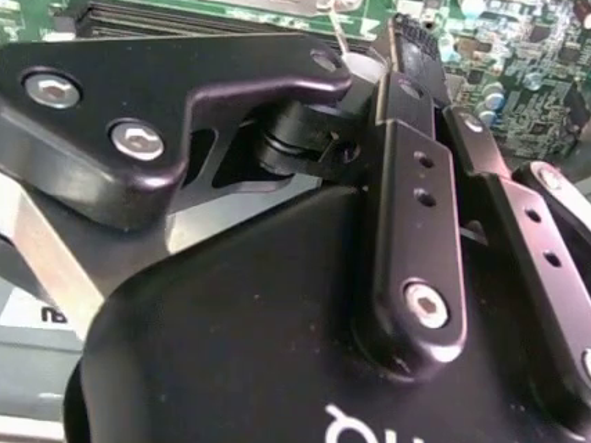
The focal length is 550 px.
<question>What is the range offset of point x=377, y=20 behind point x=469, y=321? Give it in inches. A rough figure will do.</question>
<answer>5</answer>
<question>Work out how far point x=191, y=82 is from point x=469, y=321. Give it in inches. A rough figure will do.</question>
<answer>2</answer>
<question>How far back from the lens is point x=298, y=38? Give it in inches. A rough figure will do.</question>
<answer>4</answer>
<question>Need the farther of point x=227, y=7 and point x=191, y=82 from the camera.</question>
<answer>point x=227, y=7</answer>
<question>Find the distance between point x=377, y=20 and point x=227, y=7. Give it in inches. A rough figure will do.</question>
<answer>2</answer>
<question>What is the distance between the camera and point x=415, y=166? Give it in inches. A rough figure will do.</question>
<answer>3</answer>
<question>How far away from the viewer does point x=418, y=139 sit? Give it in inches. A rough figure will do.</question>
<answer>4</answer>
